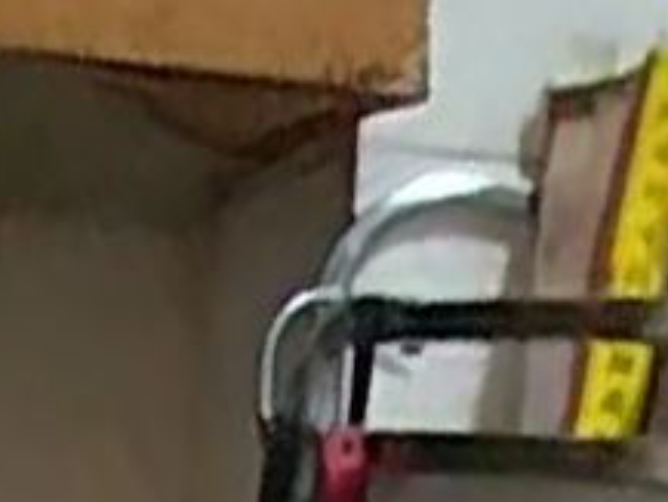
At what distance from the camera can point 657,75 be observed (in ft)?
1.89

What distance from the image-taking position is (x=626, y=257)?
57.6 cm

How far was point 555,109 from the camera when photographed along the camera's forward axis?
0.63 meters

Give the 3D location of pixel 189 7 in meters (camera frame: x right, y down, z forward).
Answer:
(-0.042, -0.071, 0.641)

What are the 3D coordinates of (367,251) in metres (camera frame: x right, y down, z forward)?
(0.010, 0.000, 0.641)

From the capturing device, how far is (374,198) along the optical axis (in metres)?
0.63

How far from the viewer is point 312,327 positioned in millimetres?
611

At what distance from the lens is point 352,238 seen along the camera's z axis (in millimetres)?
638

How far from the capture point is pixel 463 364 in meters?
0.62

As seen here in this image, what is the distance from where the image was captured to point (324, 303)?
1.999 ft

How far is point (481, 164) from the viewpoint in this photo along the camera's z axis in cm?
64.1

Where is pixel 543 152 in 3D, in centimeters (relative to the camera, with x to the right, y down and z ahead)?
(6.2, -2.9, 63.6)
